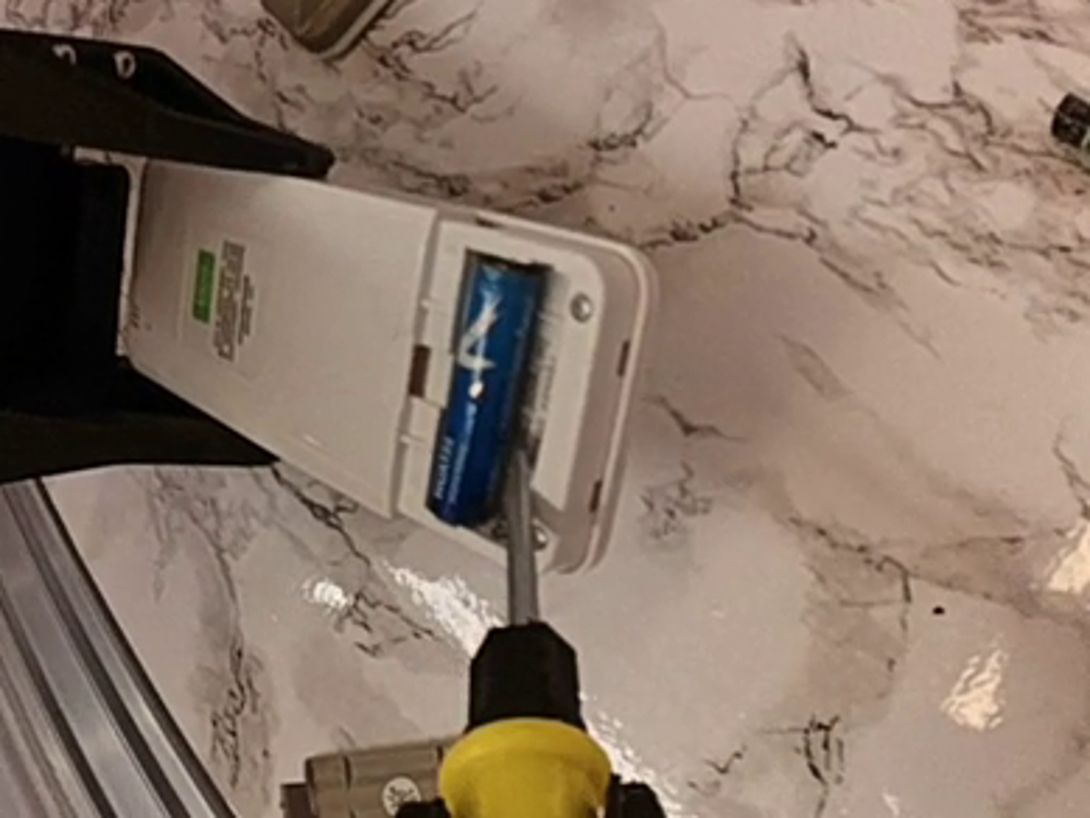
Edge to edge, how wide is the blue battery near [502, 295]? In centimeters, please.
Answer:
around 1.1 cm
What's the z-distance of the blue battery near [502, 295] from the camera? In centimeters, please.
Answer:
around 14.8 cm
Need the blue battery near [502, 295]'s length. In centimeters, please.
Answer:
around 4.3 cm
